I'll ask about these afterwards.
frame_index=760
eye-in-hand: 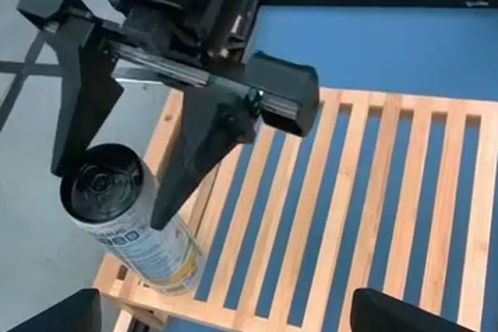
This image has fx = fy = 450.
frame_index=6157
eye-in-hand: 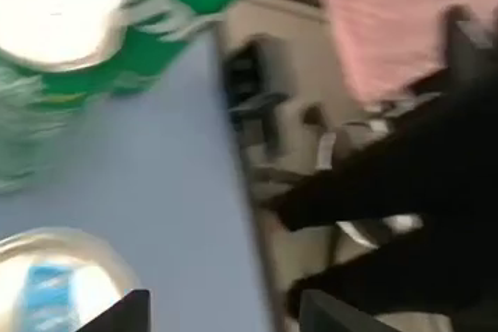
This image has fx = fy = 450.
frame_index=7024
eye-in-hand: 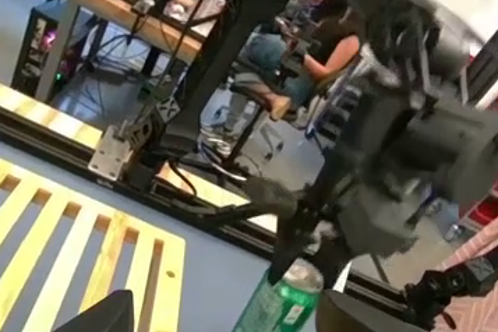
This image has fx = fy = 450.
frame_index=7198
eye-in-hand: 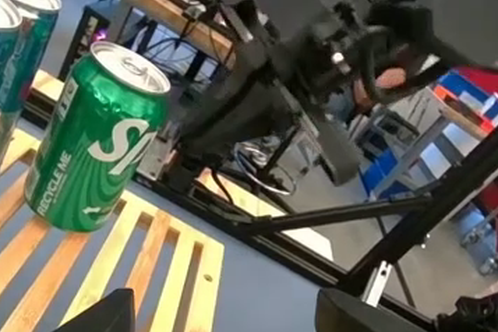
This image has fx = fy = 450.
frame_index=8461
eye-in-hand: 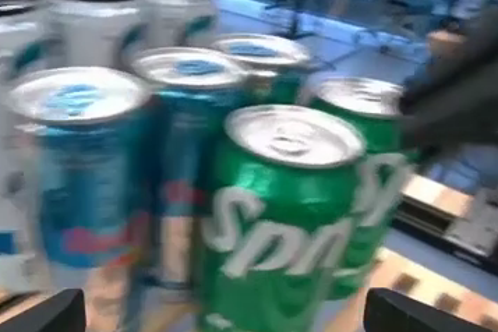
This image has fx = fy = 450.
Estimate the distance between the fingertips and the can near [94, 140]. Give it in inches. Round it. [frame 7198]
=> 7
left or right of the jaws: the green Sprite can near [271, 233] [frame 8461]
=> right
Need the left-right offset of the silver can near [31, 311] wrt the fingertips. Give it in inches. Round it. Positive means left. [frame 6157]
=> 2
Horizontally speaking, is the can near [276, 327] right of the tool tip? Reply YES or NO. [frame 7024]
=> YES.
